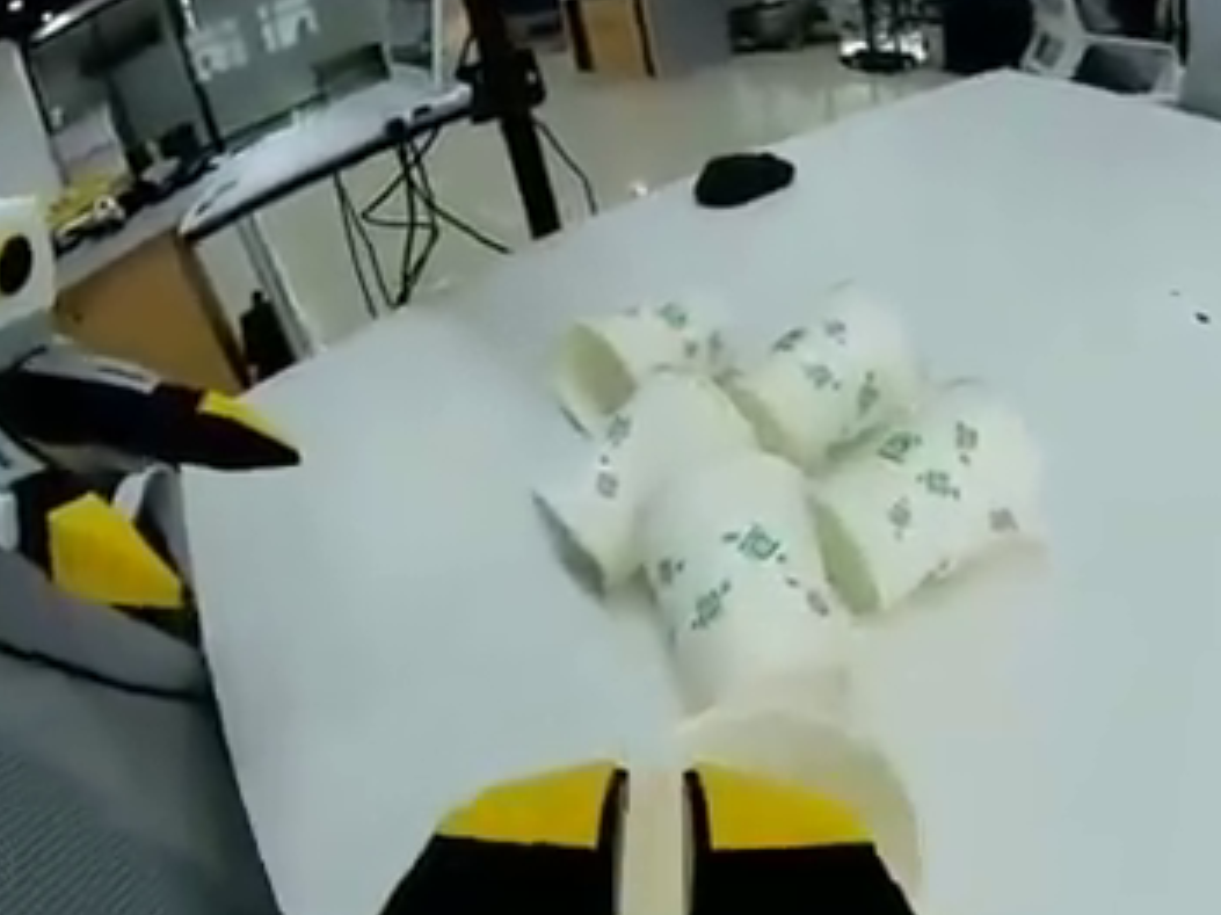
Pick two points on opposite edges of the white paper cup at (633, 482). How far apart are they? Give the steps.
True size: about 9.1 cm
Edge pixels: (569, 549), (721, 392)
Size in the image = sqrt((721 - 569)^2 + (549 - 392)^2) = 219 px
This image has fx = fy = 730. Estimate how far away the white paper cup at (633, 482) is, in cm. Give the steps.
Distance = focal length * true size / size in the image = 730 * 9.1 / 219 = 30.3 cm
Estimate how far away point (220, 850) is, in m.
0.226
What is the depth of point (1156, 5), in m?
1.470
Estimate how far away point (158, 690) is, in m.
0.282
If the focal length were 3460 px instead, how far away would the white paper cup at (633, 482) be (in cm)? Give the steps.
Distance = focal length * true size / size in the image = 3460 * 9.1 / 219 = 143.8 cm
